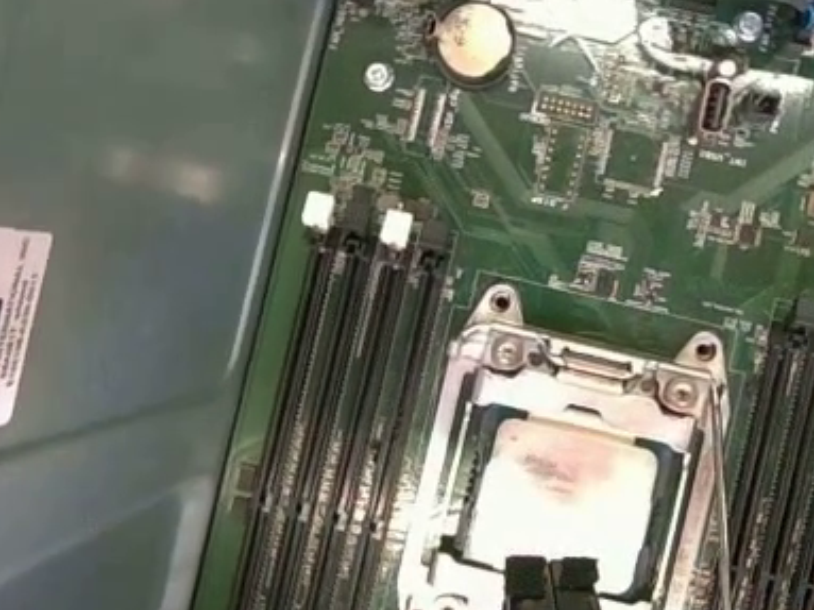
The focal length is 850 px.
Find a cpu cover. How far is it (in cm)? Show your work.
Location: (568, 370)
Edges: (423, 465), (707, 526)
Span in pixels = √((707 − 423)² + (526 − 465)²) = 290 px
Real span ≈ 7.7 cm
Distance from the camera = focal length × real span / span in pixels = 850 × 7.7 / 290 = 22.6 cm
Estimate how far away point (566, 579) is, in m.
0.146
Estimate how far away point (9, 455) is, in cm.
13.0
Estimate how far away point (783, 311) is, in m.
0.224
